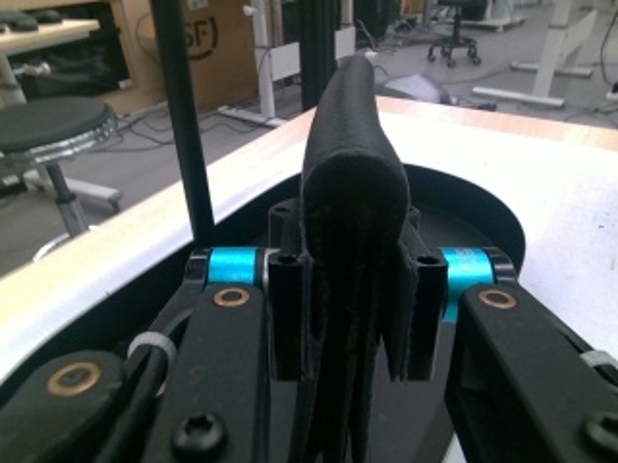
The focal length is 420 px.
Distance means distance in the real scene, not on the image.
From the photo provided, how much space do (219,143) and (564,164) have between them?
185.4 centimetres

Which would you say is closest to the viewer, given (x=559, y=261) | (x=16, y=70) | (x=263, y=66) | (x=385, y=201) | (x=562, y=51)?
(x=385, y=201)

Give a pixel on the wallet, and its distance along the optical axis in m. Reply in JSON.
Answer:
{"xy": [354, 193], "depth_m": 0.084}

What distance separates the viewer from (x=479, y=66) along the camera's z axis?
9.736 feet

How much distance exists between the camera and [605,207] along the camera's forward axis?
297 millimetres

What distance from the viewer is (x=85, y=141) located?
0.859m

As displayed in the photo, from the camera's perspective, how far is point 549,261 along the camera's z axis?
0.251 metres

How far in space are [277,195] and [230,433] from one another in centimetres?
23.5

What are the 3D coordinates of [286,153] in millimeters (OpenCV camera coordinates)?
(-21, -75, 403)

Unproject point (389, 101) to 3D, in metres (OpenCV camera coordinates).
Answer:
(0.108, -0.175, 0.565)

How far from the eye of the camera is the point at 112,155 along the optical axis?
2.044 meters

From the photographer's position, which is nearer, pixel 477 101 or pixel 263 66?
pixel 263 66

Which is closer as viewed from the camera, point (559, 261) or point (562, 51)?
point (559, 261)

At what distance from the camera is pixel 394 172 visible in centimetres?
8.3

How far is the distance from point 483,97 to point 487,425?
8.883 feet

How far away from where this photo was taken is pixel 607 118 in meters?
2.102

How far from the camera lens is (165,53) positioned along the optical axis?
0.168 meters

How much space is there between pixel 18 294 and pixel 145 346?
0.255 meters
